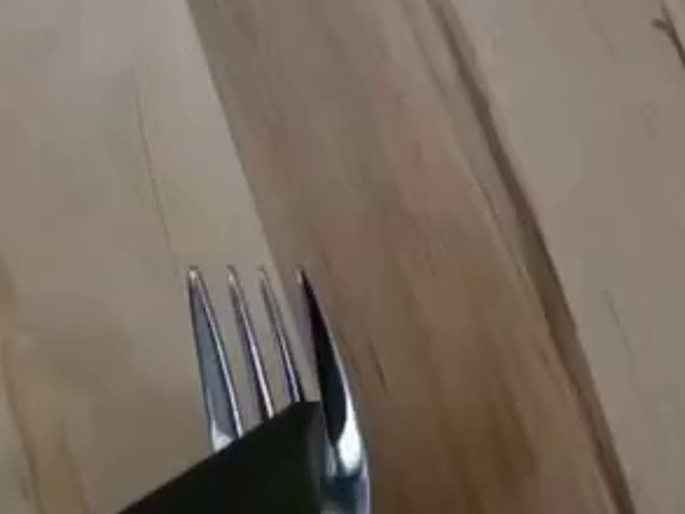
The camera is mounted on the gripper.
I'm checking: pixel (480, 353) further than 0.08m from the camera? Yes.
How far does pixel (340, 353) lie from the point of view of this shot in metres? 0.131m.
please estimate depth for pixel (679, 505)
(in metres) 0.120m.
